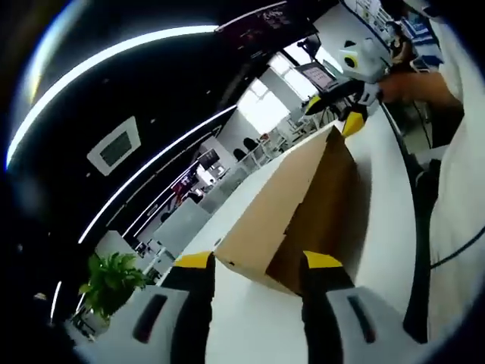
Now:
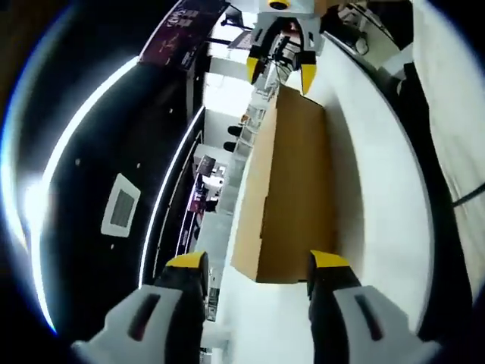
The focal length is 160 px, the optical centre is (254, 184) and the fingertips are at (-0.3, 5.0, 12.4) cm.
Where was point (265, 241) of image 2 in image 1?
[286, 238]
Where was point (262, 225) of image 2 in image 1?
[289, 224]
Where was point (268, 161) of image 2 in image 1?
[308, 178]
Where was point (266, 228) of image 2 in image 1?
[290, 228]
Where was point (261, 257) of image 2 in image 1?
[277, 252]
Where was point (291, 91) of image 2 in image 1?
[339, 135]
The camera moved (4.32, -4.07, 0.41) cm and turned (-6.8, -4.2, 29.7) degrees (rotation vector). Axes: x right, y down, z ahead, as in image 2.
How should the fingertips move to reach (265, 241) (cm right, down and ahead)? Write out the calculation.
Match in image 1: (286, 238)
Lens distortion: small
With the camera's turn undone = (286, 238) rotated by (6.8, 4.2, -29.7) degrees = (315, 194)
Parallax in x = 315 − 265 = 50 px
Pixels from centre = 315 − 254 = 61 px
Depth = (focal length × move right − pixels from centre × move ahead) / parallax = (160 × 4.32 − 61 × 0.41) / 50 = (691.2 − 25.01) / 50 = 666.19 / 50 = 13.3 cm
Right of the camera ≈ 1.0 cm
Down from the camera ≈ 5.0 cm
From the fingertips = (right, down, depth) − fingertips = (1.0, 5.0, 13.3) − (-0.3, 5.0, 12.4) = (1.3, 0.0, 0.9) cm
Between the fingers? maybe
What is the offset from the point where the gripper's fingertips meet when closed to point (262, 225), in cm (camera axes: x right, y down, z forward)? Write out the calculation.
Match in image 1: (289, 224)
Lens distortion: small
With the camera's turn undone = (289, 224) rotated by (6.8, 4.2, -29.7) degrees = (311, 180)
Parallax in x = 311 − 262 = 49 px
Pixels from centre = 311 − 254 = 57 px
Depth = (focal length × move right − pixels from centre × move ahead) / parallax = (160 × 4.32 − 57 × 0.41) / 49 = (691.2 − 23.37) / 49 = 667.83 / 49 = 13.6 cm
Right of the camera = (x − centre x) × depth / focal length = (262 − 254) × 13.6 / 160 = 0.7 cm
Down from the camera = (y − centre y) × depth / focal length = (225 − 184) × 13.6 / 160 = 3.5 cm
From the fingertips = (right, down, depth) − fingertips = (0.7, 3.5, 13.6) − (-0.3, 5.0, 12.4) = (1.0, -1.5, 1.2) cm
Between the fingers? maybe
